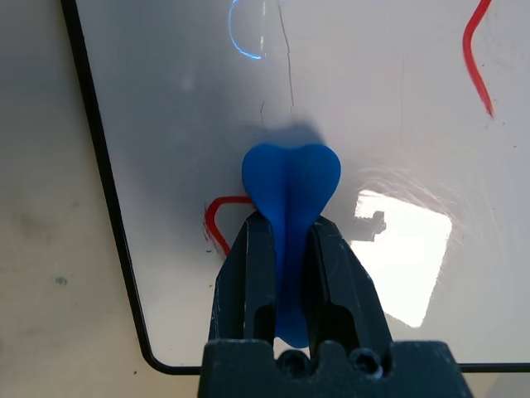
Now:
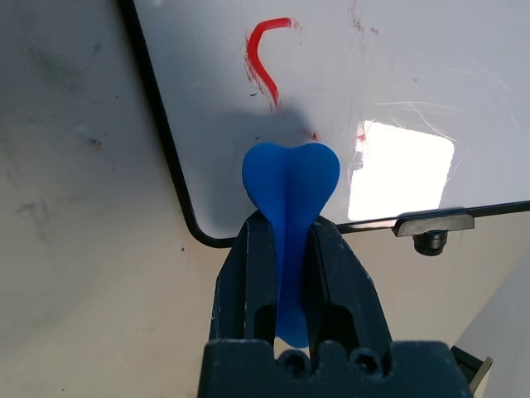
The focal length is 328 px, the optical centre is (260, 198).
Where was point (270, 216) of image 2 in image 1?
on the gripper
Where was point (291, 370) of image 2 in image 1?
on the gripper
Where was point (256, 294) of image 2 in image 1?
on the gripper
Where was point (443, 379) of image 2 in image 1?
on the gripper
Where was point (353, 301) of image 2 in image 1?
on the gripper
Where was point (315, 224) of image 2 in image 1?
on the gripper
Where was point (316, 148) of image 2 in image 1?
on the gripper
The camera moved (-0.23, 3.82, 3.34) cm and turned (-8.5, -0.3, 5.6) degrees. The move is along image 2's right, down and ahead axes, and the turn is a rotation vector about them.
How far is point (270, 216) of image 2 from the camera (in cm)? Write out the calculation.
Same point in image 1: it moves with the camera, so can't triangulate
Estimated depth ≈ 10.6 cm
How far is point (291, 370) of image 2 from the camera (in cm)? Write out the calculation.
Same point in image 1: it moves with the camera, so can't triangulate
Estimated depth ≈ 6.3 cm
